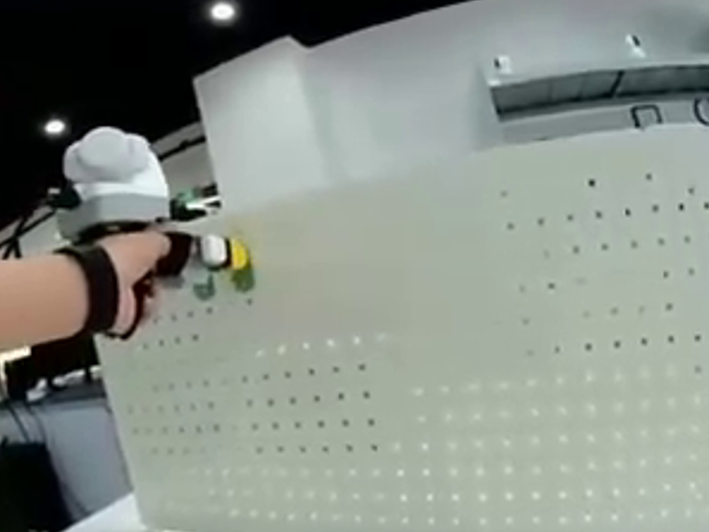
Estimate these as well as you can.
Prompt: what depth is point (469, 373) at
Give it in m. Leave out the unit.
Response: 0.423

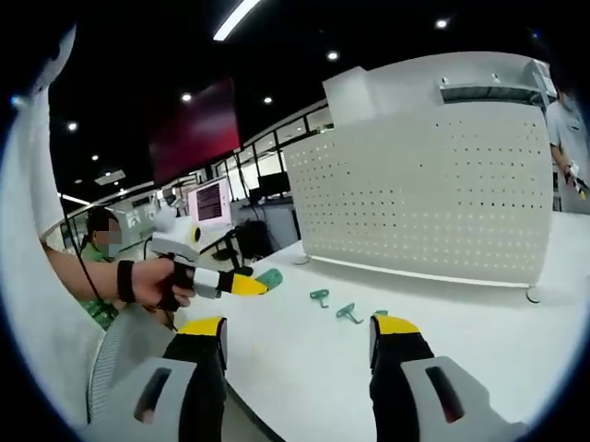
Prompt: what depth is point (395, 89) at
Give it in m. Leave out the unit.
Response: 1.996

